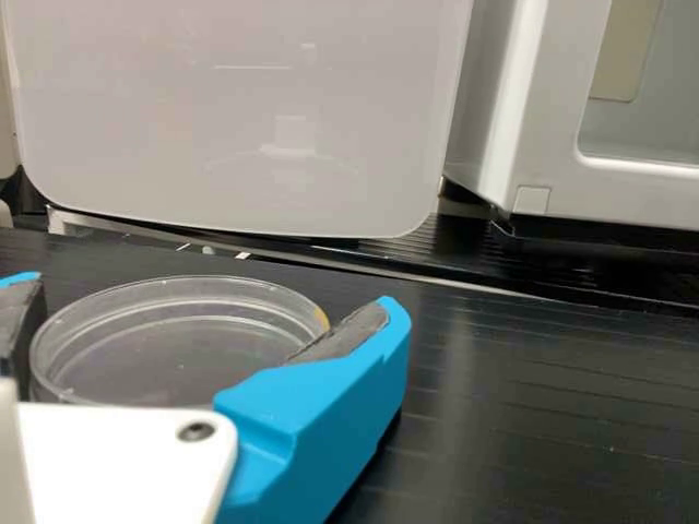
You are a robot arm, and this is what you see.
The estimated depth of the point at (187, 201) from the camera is 34.0 cm.
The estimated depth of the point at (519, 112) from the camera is 28.4 cm.
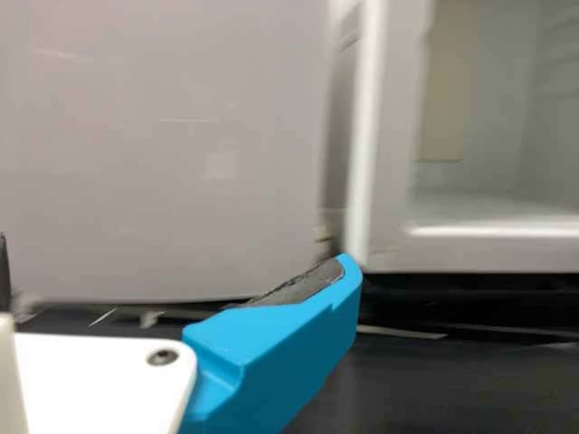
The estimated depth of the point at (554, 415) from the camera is 23.6 cm.
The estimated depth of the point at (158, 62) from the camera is 33.1 cm.
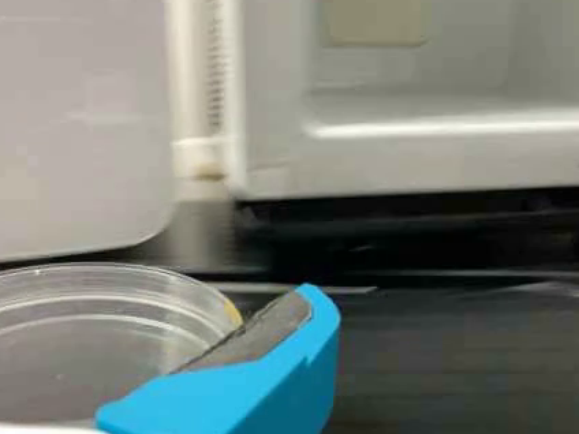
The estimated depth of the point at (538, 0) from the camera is 55.0 cm.
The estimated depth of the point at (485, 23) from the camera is 59.1 cm.
